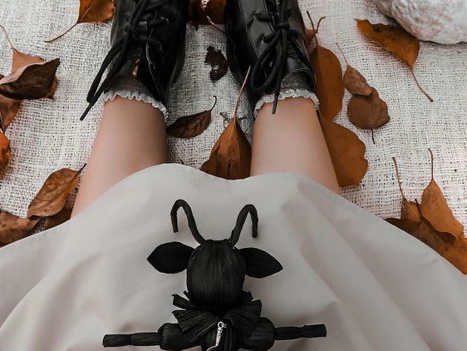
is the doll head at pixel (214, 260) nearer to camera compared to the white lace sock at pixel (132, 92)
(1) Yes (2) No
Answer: (1)
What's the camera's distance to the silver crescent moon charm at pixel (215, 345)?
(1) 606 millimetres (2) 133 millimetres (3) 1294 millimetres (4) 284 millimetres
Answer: (1)
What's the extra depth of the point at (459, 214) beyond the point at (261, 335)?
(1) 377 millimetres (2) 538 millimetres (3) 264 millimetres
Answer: (3)
